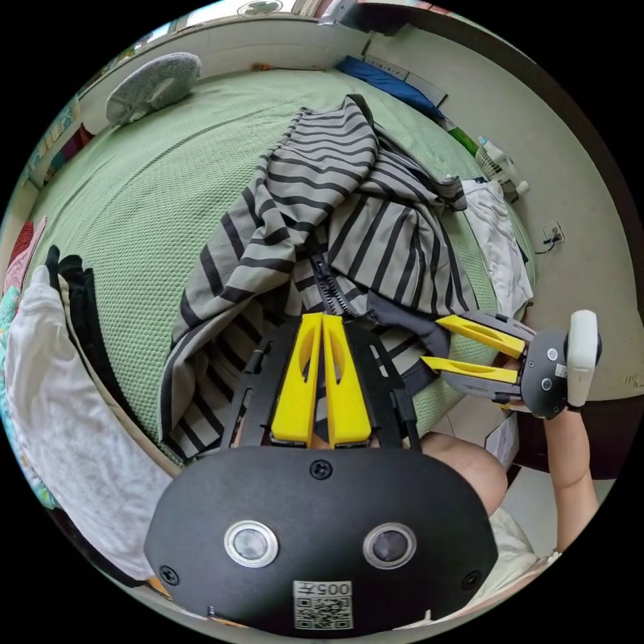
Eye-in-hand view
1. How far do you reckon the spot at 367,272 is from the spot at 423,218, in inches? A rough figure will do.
About 6 inches
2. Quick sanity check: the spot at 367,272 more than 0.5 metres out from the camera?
No
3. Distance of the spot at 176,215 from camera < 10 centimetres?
No
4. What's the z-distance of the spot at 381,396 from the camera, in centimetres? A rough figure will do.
About 7 centimetres
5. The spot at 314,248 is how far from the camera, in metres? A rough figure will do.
About 0.26 metres
